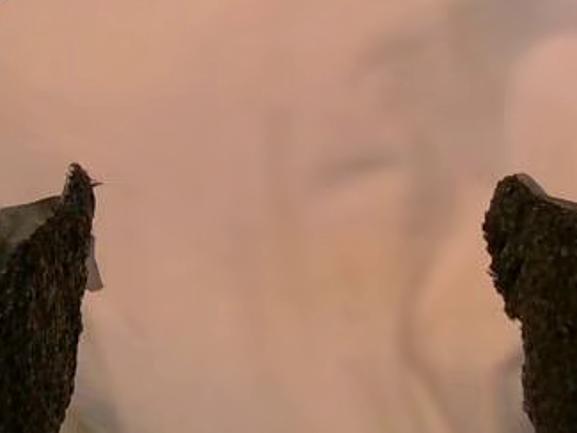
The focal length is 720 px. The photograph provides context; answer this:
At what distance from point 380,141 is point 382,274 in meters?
0.040

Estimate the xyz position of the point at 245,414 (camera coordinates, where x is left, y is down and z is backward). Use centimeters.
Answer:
(1.2, 5.3, -19.9)

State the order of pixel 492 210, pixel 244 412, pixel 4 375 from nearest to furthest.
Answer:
pixel 4 375 → pixel 492 210 → pixel 244 412

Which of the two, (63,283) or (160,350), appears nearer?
(63,283)

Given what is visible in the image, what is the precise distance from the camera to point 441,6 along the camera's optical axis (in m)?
0.229

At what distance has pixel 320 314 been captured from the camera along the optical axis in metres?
0.203

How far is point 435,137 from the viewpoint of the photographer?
217 millimetres

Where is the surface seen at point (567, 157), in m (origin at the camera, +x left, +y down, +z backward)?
(-0.080, -0.018, -0.216)

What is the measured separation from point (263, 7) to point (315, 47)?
0.027 meters

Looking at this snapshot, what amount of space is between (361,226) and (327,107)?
0.039m

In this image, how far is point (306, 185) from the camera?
0.216 metres

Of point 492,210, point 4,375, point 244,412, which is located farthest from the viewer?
point 244,412

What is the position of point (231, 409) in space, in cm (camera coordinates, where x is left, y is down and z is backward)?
(1.6, 5.2, -20.1)

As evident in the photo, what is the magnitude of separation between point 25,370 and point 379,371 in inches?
5.15

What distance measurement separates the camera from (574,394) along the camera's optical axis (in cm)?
8.9

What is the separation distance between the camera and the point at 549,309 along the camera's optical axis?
96mm

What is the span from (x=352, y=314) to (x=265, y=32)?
0.099m

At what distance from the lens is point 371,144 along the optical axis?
217 millimetres

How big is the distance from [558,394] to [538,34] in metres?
0.160

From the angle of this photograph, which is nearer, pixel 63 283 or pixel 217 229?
pixel 63 283

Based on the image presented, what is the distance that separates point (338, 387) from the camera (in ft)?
0.641

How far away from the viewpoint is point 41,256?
0.083 meters

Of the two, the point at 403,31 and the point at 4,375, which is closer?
the point at 4,375
